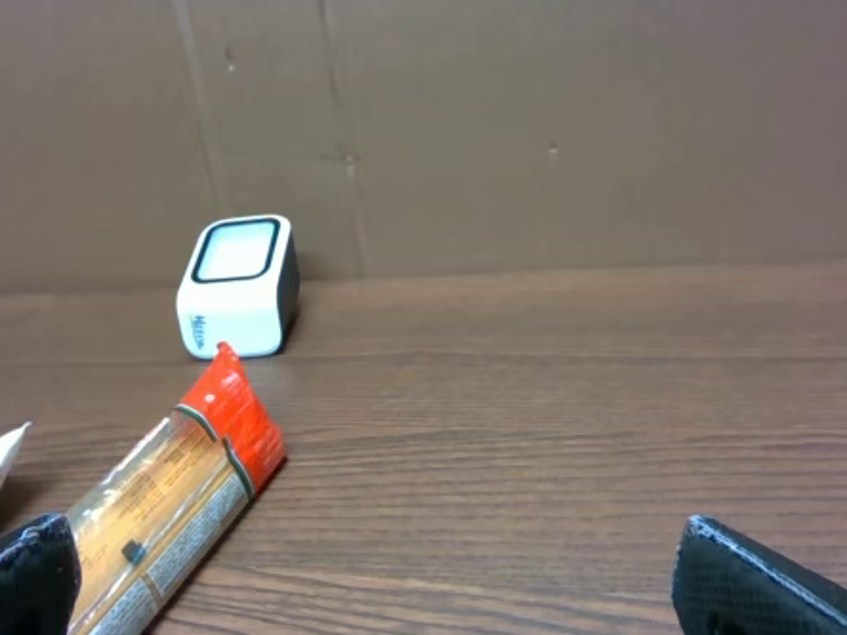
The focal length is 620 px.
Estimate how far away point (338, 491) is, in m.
0.373
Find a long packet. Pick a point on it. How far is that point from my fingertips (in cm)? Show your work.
Where the fingertips would meet: at (370, 550), depth ≈ 9.5 cm
Long packet: at (168, 500), depth ≈ 30.7 cm
Forward = object depth − fingertip depth = 30.7 − 9.5 = 21.2 cm
Right of the fingertips ≈ -10.1 cm
Down from the fingertips ≈ 5.3 cm
Distance = √(forward² + right² + down²) = √(21.2² + (-10.1)² + 5.3²) = 24.1 cm
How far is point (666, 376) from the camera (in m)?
0.429
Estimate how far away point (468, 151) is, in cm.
58.5
